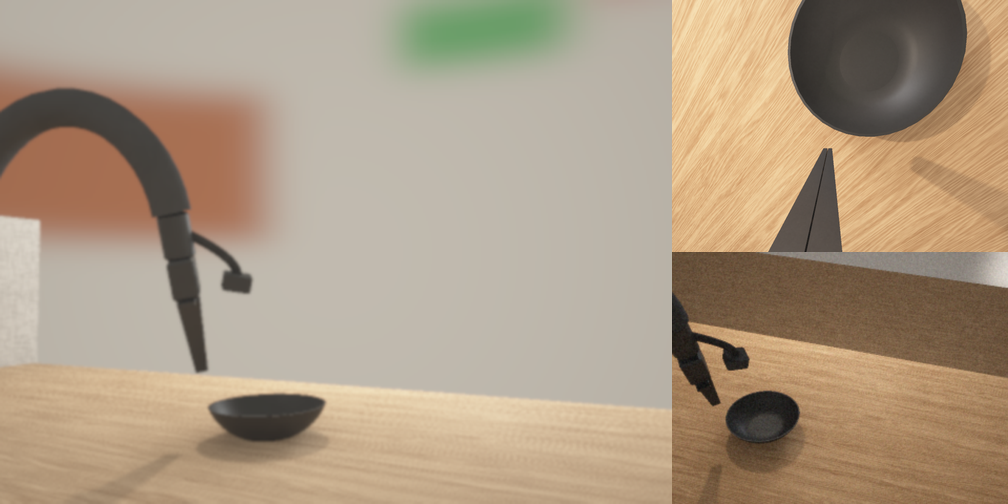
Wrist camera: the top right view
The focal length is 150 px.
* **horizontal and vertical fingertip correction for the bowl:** 5.1 centimetres right, 7.7 centimetres up
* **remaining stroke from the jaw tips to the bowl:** 9.2 centimetres
